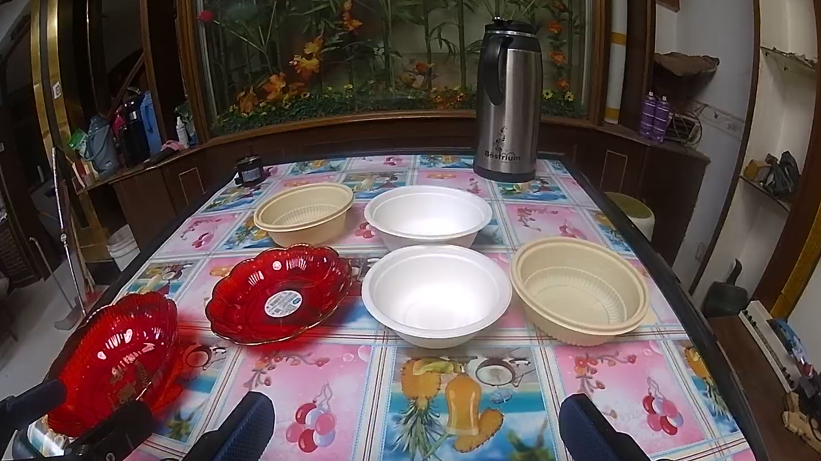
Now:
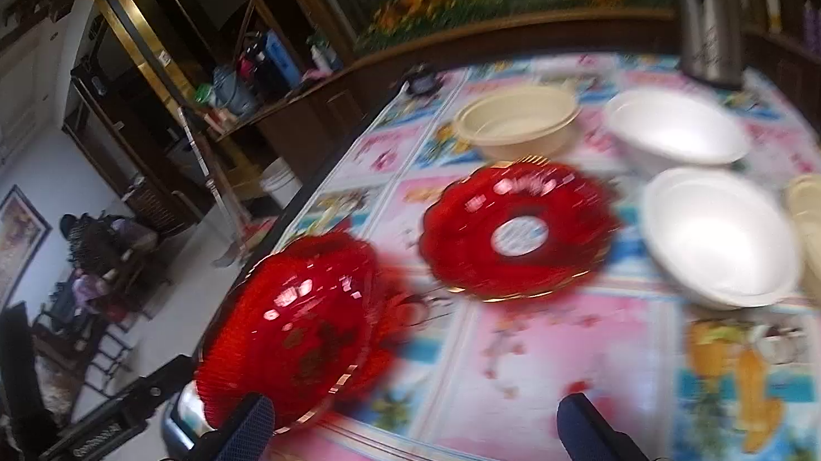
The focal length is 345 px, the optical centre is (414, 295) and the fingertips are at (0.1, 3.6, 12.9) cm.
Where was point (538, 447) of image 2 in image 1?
[275, 448]
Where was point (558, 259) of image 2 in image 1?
[306, 319]
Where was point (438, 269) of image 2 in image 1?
[217, 326]
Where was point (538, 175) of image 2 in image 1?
[303, 257]
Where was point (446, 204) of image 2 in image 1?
[233, 278]
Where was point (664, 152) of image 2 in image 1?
[406, 234]
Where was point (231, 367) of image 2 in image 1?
[69, 395]
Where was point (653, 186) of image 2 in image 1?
[381, 261]
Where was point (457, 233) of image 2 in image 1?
[237, 300]
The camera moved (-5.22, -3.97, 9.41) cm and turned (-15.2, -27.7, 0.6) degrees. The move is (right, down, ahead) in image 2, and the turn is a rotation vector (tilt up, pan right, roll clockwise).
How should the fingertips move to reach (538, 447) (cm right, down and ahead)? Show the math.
Same point in image 1: (275, 448)
Lens distortion: noticeable, but triangulation still works here
With the camera's turn undone = (275, 448) rotated by (15.2, 27.7, -0.6) degrees = (454, 341)
Disparity in y = 341 − 447 = -106 px
Pixels from centre = 341 − 295 = 46 px
Depth = (focal length × move down − pixels from centre × move ahead) ÷ disparity = (345 × (-3.97) − 46 × 9.41) ÷ (-106) = (-1369.65 − 432.86) ÷ (-106) = -1802.51 ÷ (-106) = 17.0 cm
Right of the camera ≈ 6.9 cm
Down from the camera ≈ 8.5 cm
From the fingertips = (right, down, depth) − fingertips = (6.9, 8.5, 17.0) − (0.1, 3.6, 12.9) = (6.8, 4.9, 4.1) cm
Is that point where the fingertips would close? no
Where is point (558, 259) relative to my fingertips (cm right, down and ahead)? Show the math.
Same point in image 1: (306, 319)
Lens distortion: too large to triangulate
Depth ≈ 24.7 cm
Right of the camera ≈ 11.1 cm
Down from the camera ≈ -2.8 cm
From the fingertips = (right, down, depth) − fingertips = (11.1, -2.8, 24.7) − (0.1, 3.6, 12.9) = (11.0, -6.4, 11.8) cm
Is that point where the fingertips would close? no
